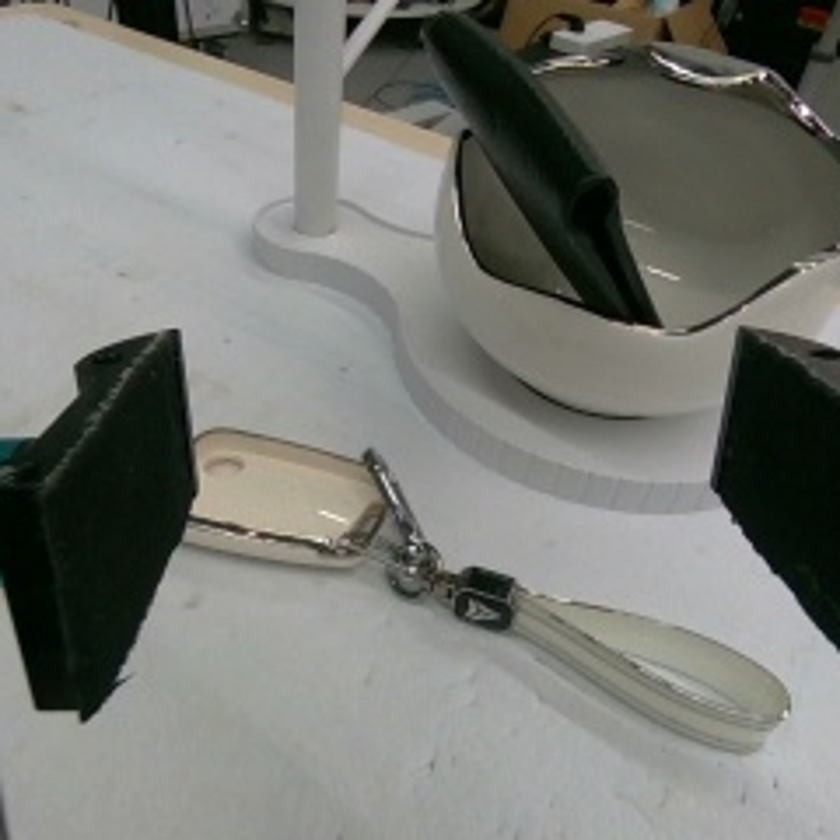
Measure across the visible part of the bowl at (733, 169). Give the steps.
Physical size ≈ 13.1 cm
Edges: (500, 361), (793, 91)
Size in the image = √((793 - 500)² + (361 - 91)²) = 398 px
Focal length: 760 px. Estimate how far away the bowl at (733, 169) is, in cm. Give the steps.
Depth = focal length · physical size / size in the image = 760 · 13.1 / 398 = 25.0 cm
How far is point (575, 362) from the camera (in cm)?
23.2
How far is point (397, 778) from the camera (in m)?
0.180
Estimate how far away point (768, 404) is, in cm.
10.0
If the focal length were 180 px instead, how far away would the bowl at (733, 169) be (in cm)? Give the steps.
Depth = focal length · physical size / size in the image = 180 · 13.1 / 398 = 5.9 cm
